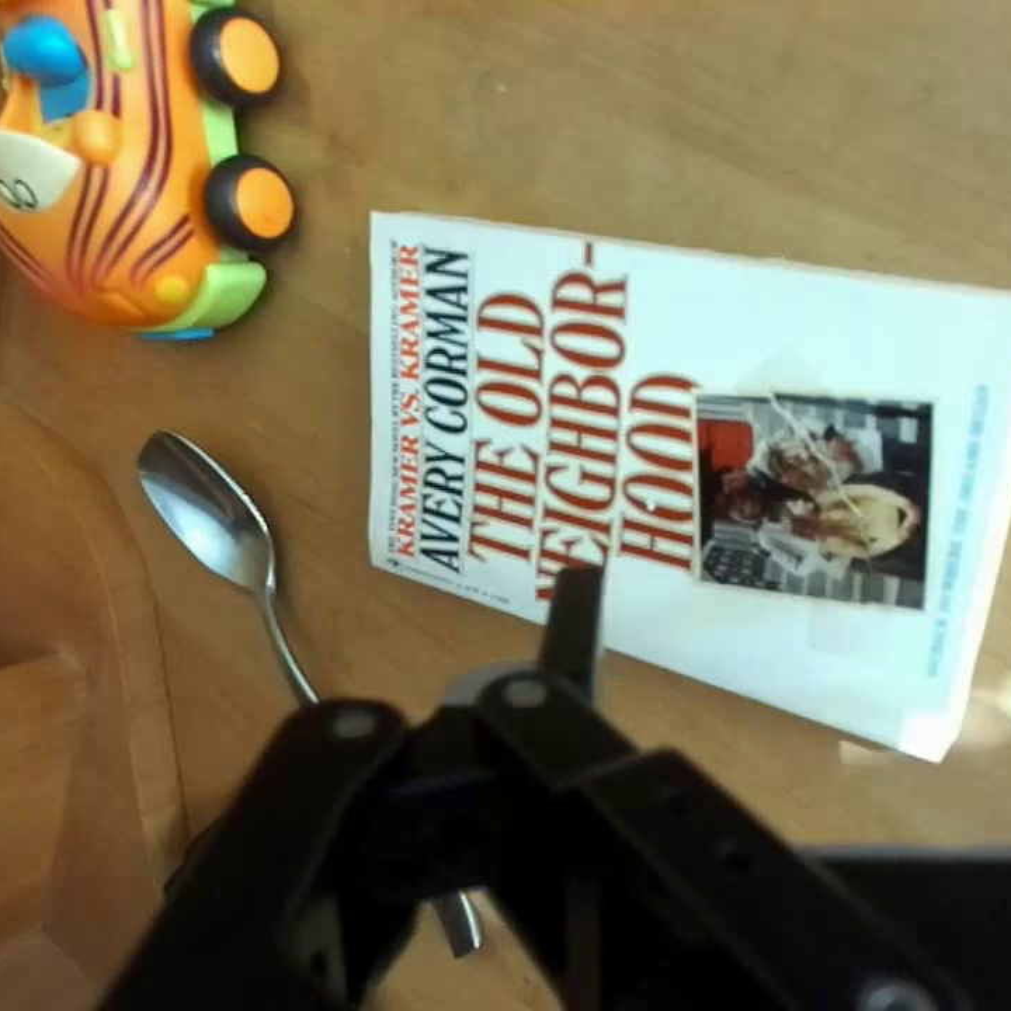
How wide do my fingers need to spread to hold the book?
about 0.11 m
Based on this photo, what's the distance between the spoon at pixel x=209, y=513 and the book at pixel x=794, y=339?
about 0.23 m
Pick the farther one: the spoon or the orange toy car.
the spoon
